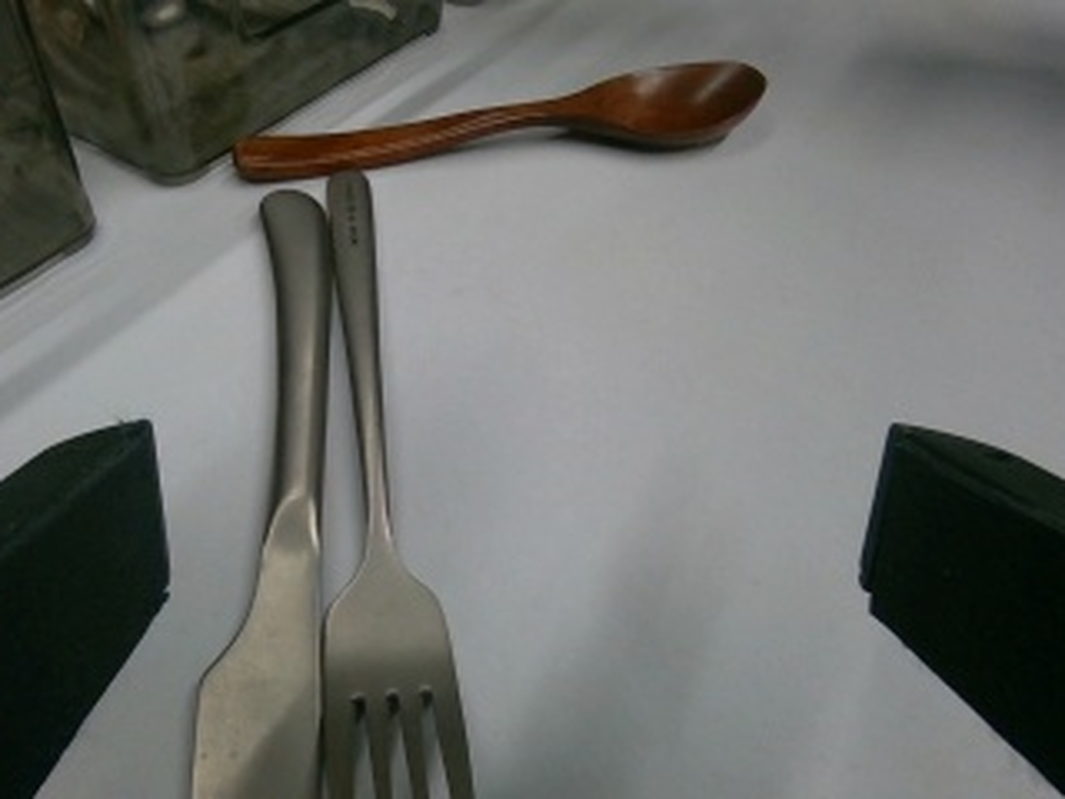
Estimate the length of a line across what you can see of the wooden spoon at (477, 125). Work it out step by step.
Actual size ≈ 17.6 cm
Opposite edges: (233, 150), (760, 97)
Size in the image = √((760 - 233)² + (150 - 97)²) = 530 px
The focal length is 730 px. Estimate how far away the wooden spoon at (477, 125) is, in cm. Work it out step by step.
Depth = focal length × actual size / size in the image = 730 × 17.6 / 530 = 24.2 cm
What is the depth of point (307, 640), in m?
0.133
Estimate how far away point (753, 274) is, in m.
0.213
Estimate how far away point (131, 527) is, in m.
0.078
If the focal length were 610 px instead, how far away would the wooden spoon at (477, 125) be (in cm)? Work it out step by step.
Depth = focal length × actual size / size in the image = 610 × 17.6 / 530 = 20.3 cm
